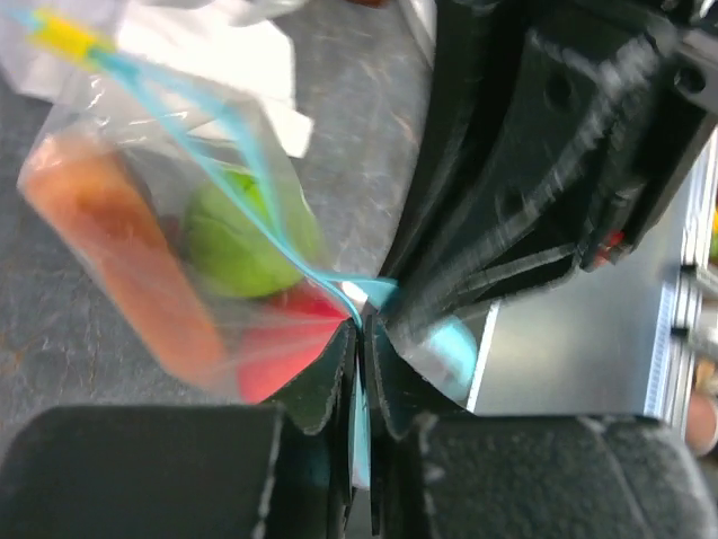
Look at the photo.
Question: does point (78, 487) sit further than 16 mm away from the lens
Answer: Yes

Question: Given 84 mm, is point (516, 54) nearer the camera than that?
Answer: No

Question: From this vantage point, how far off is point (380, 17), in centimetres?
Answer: 49.7 cm

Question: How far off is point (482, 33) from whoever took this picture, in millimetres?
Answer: 113 mm

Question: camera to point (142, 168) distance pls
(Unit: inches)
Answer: 12.8 in

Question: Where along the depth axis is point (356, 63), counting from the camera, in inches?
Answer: 18.9 in

